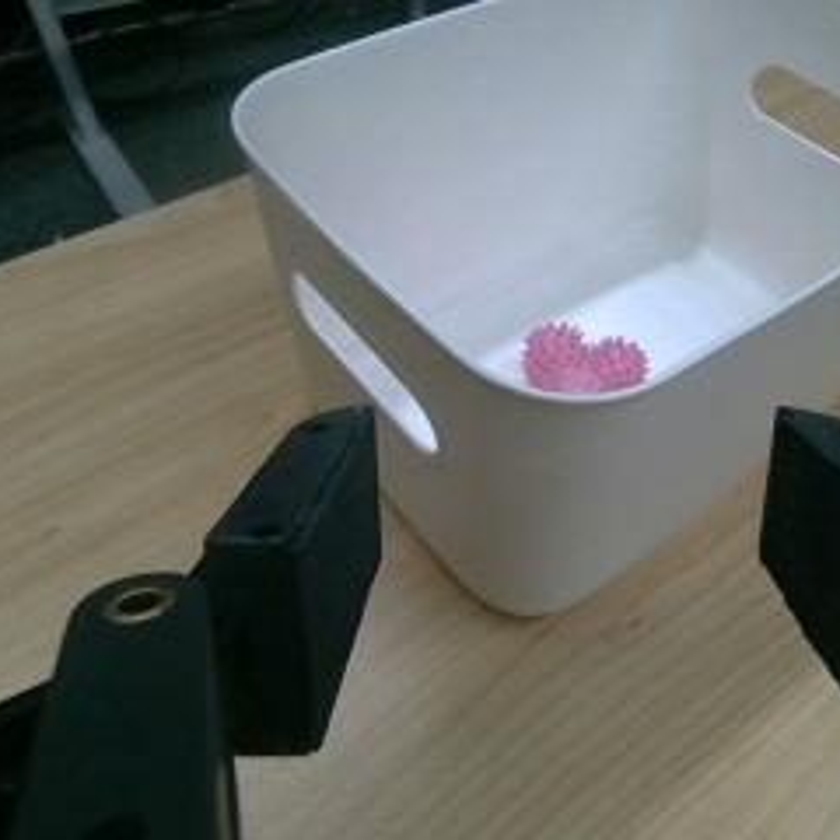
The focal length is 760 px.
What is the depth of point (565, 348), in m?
0.34
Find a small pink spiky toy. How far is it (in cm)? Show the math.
Pixel: (586, 358)
Edges: (523, 358), (649, 358)
Apparent span = 649 - 523 = 126 px
True span ≈ 5.7 cm
Distance from the camera = focal length × true span / apparent span = 760 × 5.7 / 126 = 34.4 cm
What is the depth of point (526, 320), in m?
0.39
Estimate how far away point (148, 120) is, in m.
1.62
